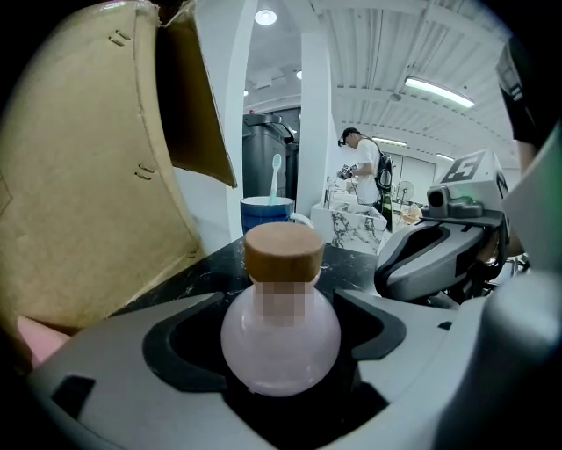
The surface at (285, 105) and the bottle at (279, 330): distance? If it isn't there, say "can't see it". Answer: 521.5 cm
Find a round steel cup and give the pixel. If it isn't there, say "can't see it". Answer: can't see it
